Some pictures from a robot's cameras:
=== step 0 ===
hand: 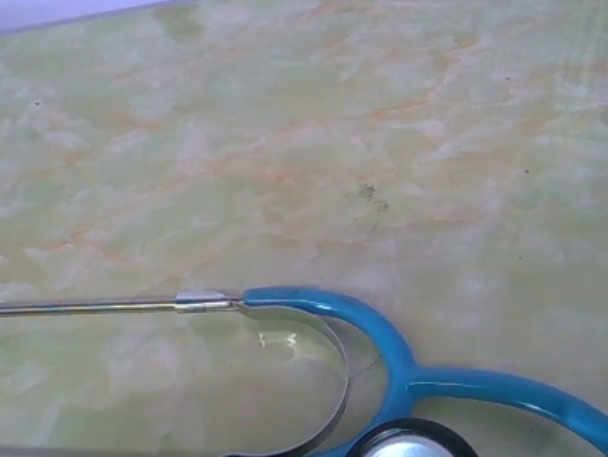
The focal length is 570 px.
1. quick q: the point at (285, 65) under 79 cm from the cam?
Yes
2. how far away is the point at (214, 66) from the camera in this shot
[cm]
33.4
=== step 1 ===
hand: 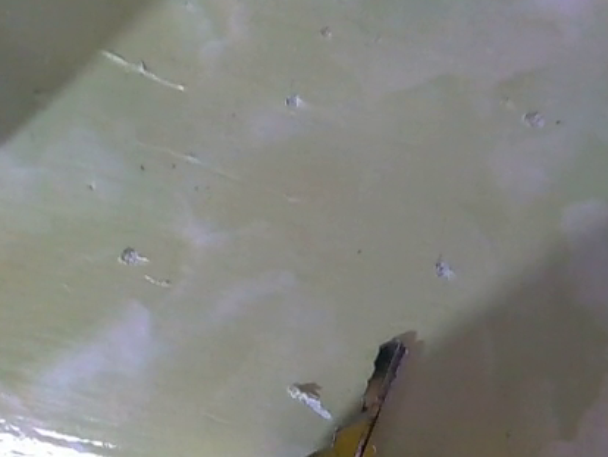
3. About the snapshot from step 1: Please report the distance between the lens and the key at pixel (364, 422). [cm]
9.6
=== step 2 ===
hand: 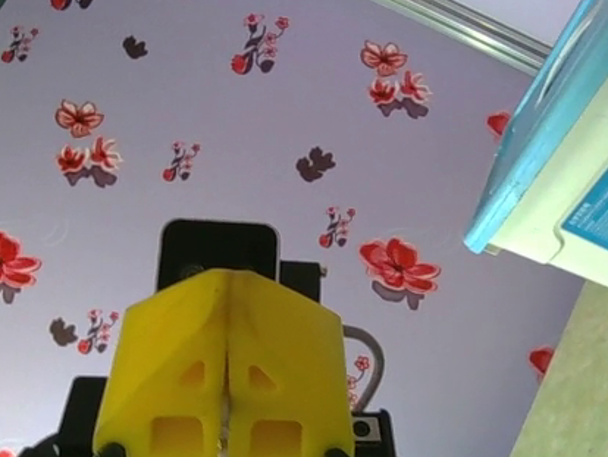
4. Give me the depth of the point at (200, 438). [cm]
10.7
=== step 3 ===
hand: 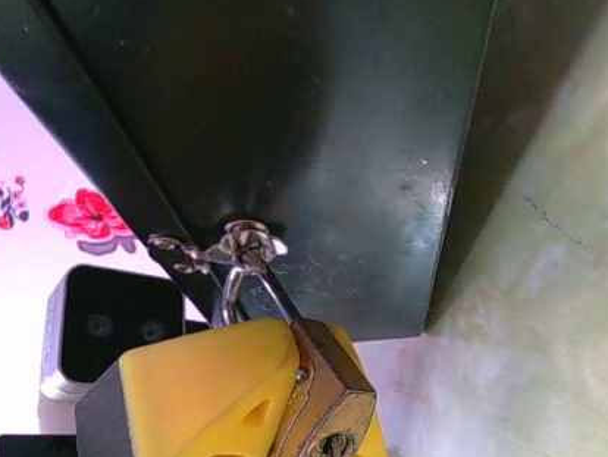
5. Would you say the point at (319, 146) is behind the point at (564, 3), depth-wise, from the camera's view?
No
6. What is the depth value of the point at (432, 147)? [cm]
13.6
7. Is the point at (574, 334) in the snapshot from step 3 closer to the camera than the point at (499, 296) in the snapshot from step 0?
Yes
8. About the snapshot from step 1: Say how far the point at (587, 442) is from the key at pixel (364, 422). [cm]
3.9
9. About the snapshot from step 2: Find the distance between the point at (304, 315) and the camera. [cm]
11.8
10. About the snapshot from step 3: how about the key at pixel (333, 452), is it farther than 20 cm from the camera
No
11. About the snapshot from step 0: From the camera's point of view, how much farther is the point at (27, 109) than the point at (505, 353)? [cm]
14.9
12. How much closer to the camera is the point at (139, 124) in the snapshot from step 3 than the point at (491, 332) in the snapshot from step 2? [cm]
65.0
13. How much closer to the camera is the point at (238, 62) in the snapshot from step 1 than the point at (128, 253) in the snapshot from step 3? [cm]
65.1
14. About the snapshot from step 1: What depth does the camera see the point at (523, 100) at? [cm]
10.1
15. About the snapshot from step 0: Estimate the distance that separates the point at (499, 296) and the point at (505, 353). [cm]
2.4
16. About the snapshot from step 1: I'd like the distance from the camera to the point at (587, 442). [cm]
9.4
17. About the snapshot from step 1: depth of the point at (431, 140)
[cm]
10.1
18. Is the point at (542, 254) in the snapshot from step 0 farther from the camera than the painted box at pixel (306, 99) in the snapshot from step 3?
Yes
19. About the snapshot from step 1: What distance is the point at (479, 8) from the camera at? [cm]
10.4
